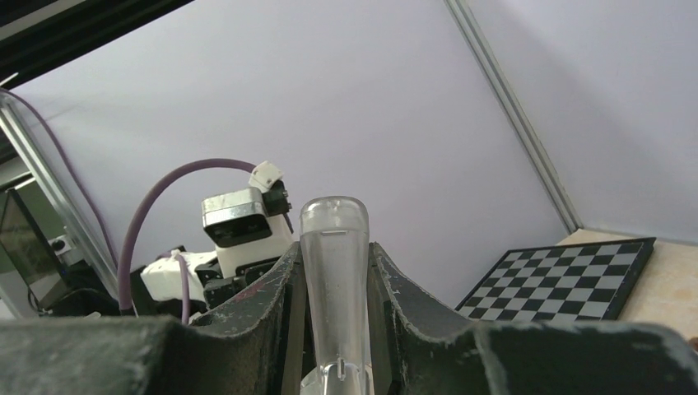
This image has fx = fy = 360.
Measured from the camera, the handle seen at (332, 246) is 12.5 cm away.
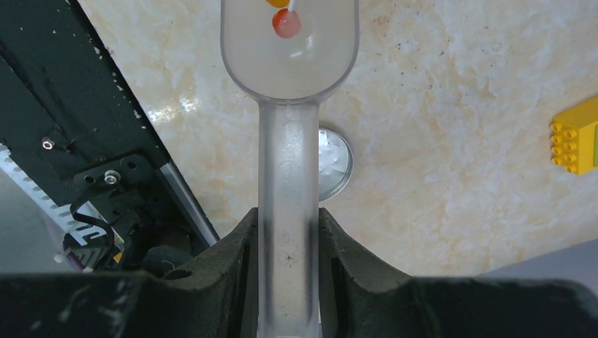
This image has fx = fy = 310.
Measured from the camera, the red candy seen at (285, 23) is 11.5 cm away.
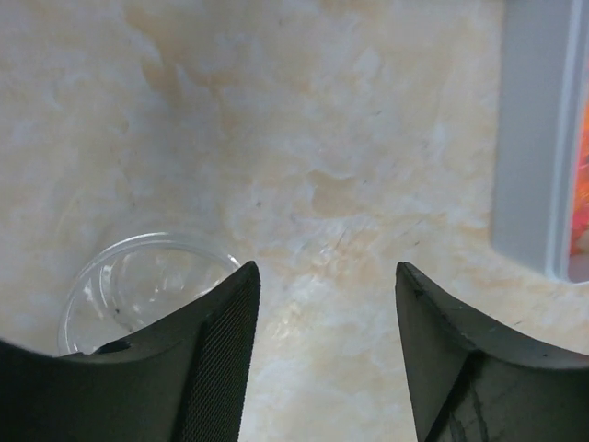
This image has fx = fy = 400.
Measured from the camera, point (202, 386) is 8.1 cm away.
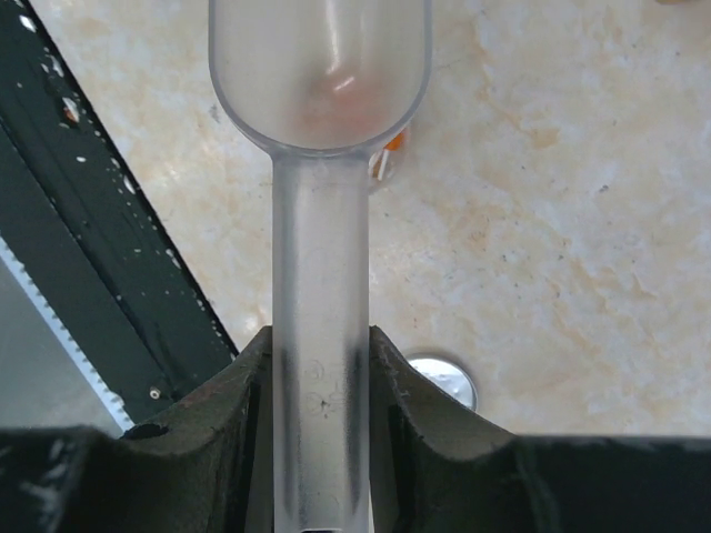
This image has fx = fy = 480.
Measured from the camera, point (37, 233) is 36.1 cm away.
